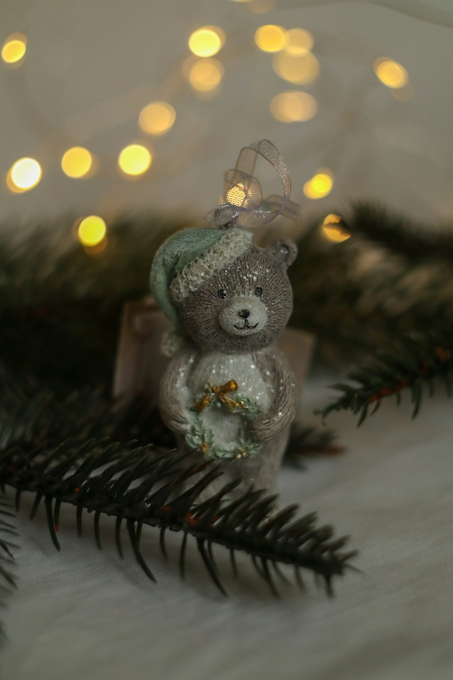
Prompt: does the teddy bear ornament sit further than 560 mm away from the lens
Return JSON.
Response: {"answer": false}

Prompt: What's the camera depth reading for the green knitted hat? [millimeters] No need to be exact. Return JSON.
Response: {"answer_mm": 327}

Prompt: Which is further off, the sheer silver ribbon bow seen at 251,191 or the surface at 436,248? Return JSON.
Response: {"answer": "surface at 436,248"}

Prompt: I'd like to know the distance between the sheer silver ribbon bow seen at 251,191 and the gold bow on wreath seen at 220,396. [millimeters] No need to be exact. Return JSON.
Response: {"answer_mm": 68}

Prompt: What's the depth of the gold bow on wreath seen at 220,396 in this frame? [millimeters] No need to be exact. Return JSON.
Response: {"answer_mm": 333}

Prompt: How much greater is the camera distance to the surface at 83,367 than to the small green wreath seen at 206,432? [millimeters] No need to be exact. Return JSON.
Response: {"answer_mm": 76}

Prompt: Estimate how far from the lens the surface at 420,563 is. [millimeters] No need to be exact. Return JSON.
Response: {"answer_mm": 310}

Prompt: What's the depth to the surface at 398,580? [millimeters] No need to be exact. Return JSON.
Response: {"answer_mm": 302}

